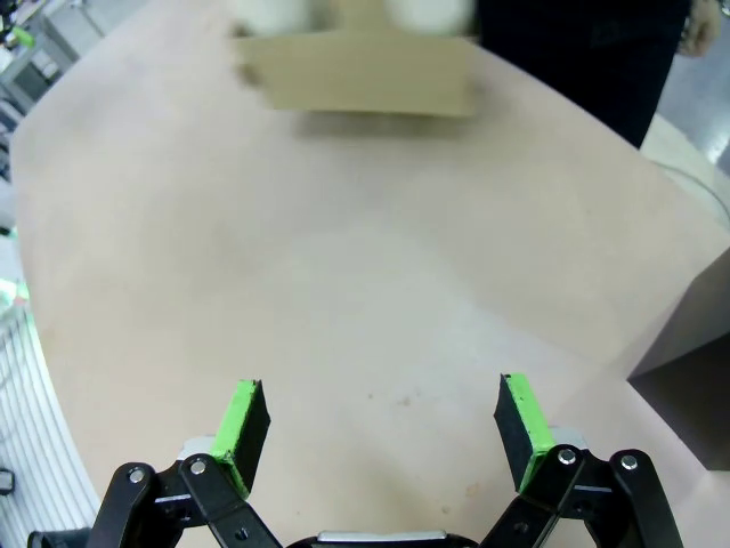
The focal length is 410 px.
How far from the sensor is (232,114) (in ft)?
1.425

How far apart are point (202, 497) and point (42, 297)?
1.617 feet

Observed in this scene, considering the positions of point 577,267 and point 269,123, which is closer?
point 577,267

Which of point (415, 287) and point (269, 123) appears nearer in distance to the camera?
point (415, 287)

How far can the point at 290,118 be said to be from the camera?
0.411m

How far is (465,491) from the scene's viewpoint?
25.7cm

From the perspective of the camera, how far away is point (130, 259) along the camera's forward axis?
1.283 feet

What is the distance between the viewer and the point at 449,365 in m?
0.292

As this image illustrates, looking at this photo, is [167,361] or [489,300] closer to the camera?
[489,300]

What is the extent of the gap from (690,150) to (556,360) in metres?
1.577

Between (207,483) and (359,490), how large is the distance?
215 mm

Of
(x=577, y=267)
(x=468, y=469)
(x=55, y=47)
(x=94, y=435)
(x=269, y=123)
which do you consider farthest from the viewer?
(x=55, y=47)

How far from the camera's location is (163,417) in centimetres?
32.2

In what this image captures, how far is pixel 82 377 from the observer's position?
1.166 feet

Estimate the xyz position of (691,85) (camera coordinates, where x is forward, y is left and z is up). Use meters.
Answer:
(1.314, -1.497, 0.907)

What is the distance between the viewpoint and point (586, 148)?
0.329 meters

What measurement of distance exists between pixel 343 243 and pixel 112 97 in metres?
0.496

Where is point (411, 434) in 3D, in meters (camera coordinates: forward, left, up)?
(0.280, -0.032, -0.107)

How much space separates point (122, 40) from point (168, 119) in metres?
0.366

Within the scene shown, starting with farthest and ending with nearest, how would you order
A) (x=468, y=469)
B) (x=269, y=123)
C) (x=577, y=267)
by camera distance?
(x=269, y=123), (x=577, y=267), (x=468, y=469)

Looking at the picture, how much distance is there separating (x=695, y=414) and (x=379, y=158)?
328 millimetres

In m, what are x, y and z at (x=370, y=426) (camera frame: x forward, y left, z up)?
(0.288, -0.004, -0.103)

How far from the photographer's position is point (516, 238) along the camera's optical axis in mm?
315
